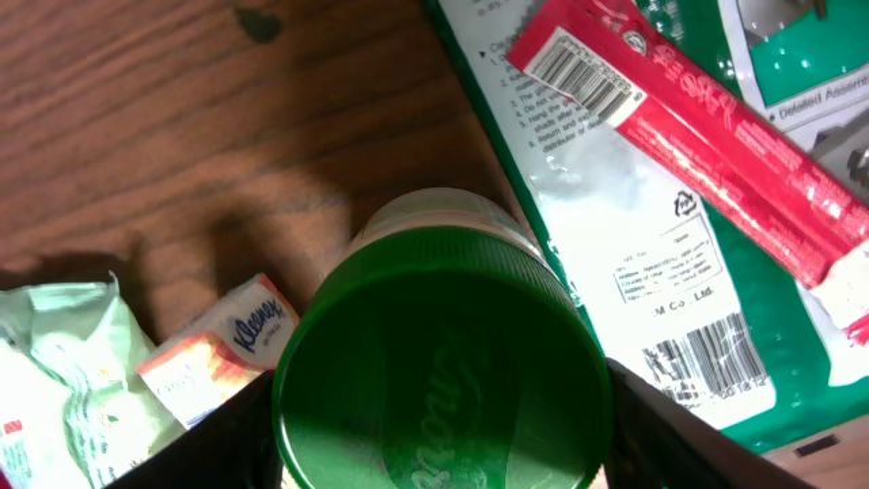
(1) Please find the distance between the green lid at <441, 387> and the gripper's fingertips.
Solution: Estimated at 1.8cm.
